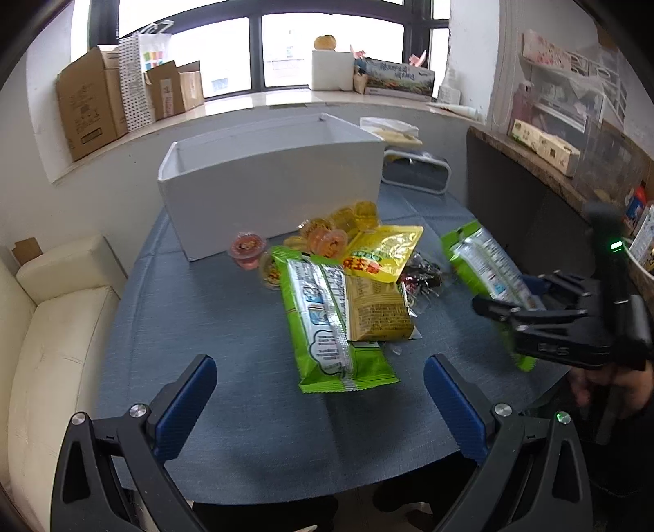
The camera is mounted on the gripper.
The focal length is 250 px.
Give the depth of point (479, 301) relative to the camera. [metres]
Looks like 0.19 m.
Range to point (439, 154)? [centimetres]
The depth is 66 cm.
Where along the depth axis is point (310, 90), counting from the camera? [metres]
Close to 0.78 m.
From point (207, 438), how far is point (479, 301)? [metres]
About 0.26 m.
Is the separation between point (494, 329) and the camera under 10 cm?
No.
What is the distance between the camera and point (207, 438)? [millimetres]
Approximately 163 mm.
